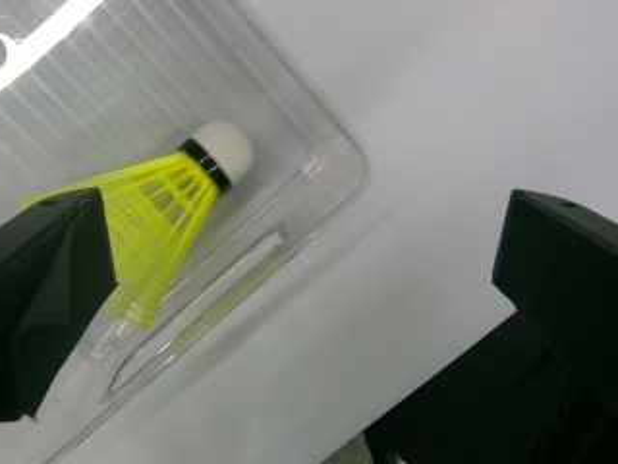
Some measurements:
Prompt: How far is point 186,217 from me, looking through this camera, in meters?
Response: 0.154

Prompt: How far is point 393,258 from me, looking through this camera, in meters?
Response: 0.210

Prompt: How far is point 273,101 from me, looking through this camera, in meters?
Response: 0.183

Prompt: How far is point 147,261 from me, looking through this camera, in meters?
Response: 0.148

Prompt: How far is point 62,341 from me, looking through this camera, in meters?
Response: 0.073

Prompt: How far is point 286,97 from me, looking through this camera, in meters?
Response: 0.183

